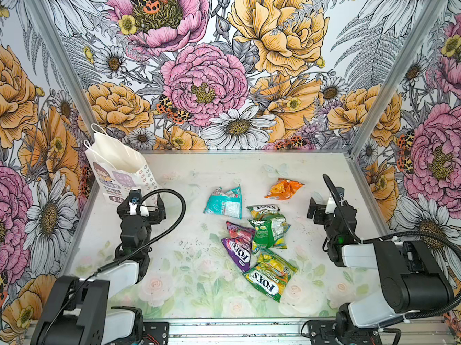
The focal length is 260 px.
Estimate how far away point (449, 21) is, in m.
0.76
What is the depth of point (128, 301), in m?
0.82
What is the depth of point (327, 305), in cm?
81.4
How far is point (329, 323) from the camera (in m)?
0.77
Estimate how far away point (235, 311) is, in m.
0.80
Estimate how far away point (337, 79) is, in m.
1.00
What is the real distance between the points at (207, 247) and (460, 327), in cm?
76.6
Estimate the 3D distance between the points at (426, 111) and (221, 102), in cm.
70.8
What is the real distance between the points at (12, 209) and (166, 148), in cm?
68.1
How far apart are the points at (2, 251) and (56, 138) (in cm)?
40.0
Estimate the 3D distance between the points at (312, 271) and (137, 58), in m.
0.96
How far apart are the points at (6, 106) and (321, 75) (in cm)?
101.6
